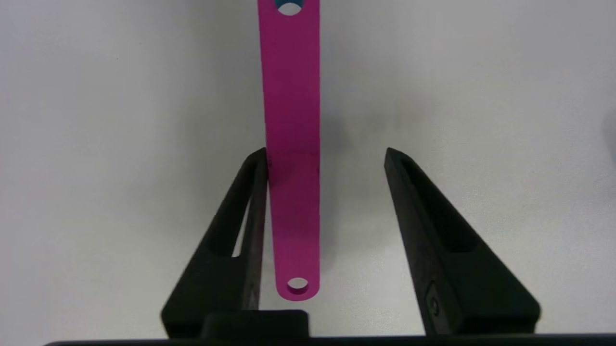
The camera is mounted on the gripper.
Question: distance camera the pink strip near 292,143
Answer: Roughly 0.112 meters from the viewpoint.

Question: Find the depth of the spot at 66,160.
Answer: That's 0.147 meters.

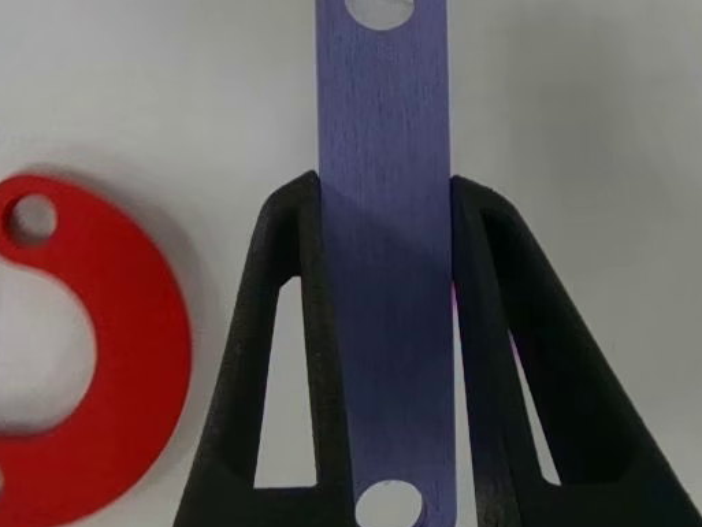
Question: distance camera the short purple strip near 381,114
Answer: Roughly 0.121 meters from the viewpoint.

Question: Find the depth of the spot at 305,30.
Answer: That's 0.175 meters.

